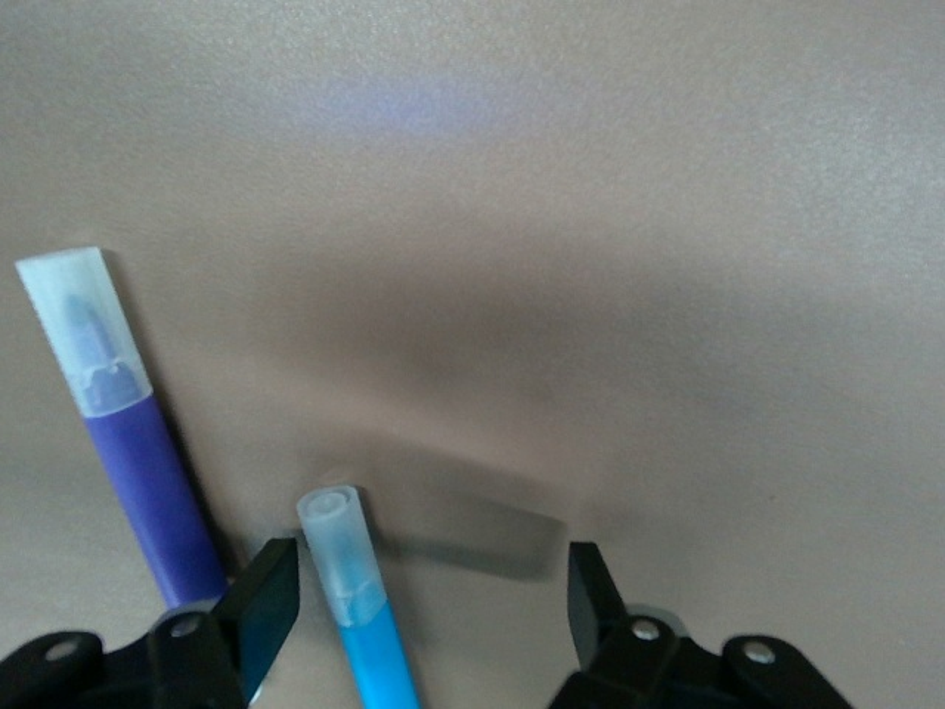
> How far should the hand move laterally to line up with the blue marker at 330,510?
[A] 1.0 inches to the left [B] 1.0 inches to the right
A
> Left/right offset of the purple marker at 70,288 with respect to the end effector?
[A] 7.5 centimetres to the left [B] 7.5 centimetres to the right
A
